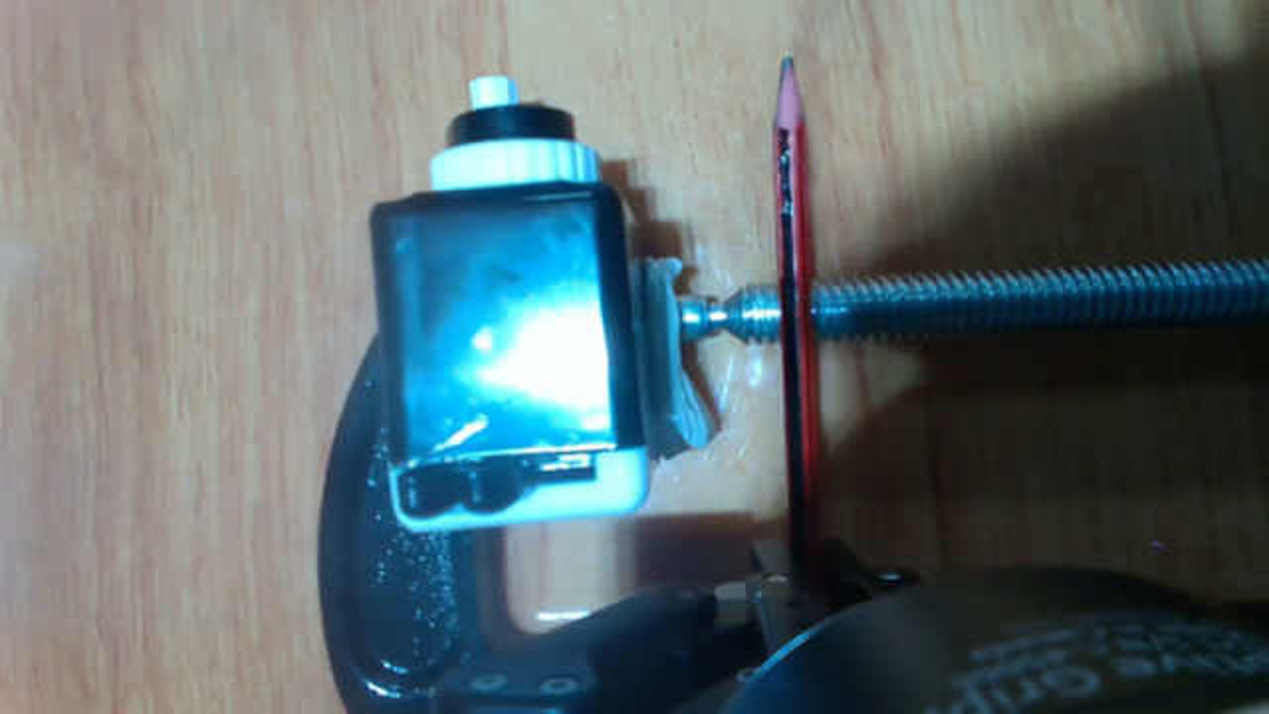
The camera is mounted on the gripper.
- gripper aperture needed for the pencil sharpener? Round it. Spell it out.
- four centimetres
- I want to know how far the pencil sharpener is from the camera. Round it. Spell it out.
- fifteen centimetres
